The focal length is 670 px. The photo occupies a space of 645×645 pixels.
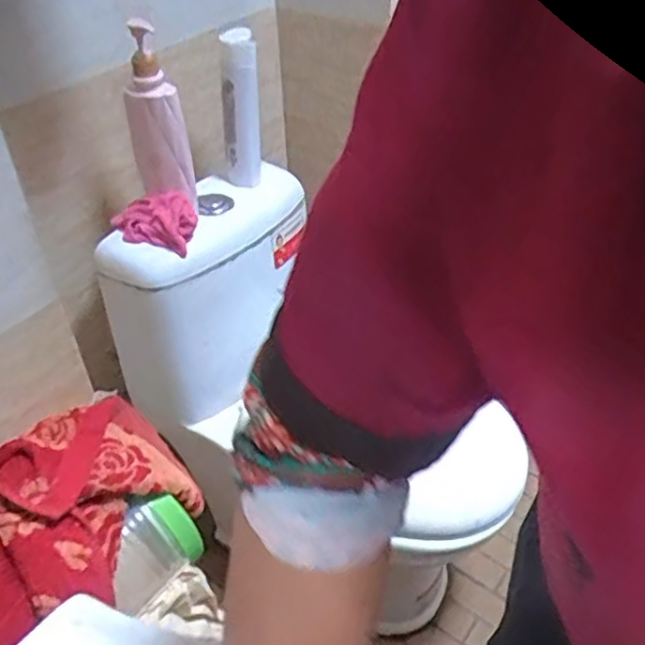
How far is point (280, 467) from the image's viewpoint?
0.946ft

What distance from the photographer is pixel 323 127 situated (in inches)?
47.82

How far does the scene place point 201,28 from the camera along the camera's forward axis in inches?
40.85

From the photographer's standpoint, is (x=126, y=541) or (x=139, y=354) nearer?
(x=126, y=541)

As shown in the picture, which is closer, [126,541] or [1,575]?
[1,575]

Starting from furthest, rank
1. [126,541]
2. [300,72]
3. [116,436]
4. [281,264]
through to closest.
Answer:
[300,72], [281,264], [116,436], [126,541]

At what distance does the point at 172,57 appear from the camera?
38.92 inches

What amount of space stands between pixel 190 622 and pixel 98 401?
21.8cm

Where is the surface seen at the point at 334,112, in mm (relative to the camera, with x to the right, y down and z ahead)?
(21, -378, 1210)

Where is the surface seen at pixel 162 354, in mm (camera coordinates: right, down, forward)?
(-240, 49, 1008)

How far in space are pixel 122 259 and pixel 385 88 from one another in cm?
72.8

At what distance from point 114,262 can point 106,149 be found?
0.617ft

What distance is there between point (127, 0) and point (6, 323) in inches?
22.52

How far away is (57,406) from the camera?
58.6 cm

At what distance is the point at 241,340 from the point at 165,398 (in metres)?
0.15

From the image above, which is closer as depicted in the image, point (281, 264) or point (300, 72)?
point (281, 264)

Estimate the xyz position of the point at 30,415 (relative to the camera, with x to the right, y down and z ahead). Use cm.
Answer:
(-24.7, 7.9, 56.6)

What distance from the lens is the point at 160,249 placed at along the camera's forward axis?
921 millimetres

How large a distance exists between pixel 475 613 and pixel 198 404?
2.111 feet

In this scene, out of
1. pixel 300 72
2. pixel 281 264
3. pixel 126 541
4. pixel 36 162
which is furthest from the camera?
pixel 300 72

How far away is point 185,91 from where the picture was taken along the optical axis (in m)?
1.03

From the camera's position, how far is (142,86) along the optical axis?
2.725ft

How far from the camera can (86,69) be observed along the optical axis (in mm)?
928
